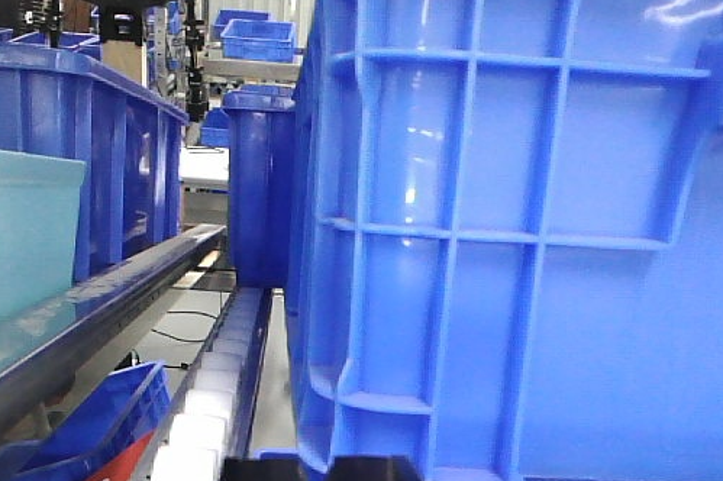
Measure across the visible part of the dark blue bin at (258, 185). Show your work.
Real size ~ 16.8 cm
Edge pixels: (258, 94), (258, 286)
Size in the image = 286 - 94 = 192 px
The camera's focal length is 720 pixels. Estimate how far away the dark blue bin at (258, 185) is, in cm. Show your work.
Depth = focal length * real size / size in the image = 720 * 16.8 / 192 = 63.0 cm
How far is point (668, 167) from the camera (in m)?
0.23
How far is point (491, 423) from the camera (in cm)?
24.9
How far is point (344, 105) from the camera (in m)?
0.23
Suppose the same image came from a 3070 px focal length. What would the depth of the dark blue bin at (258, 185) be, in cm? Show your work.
Depth = focal length * real size / size in the image = 3070 * 16.8 / 192 = 268.6 cm
